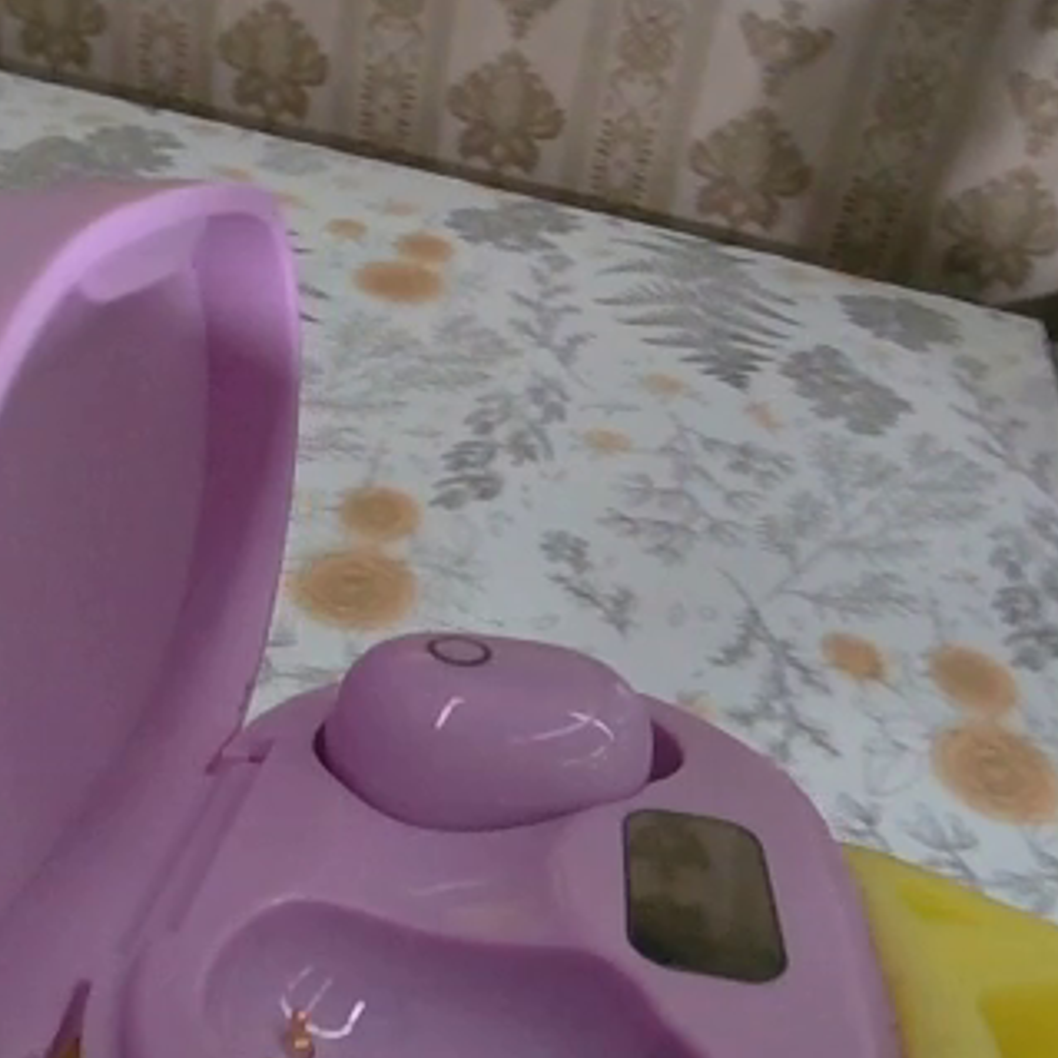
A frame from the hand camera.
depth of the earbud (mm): 75
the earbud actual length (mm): 20
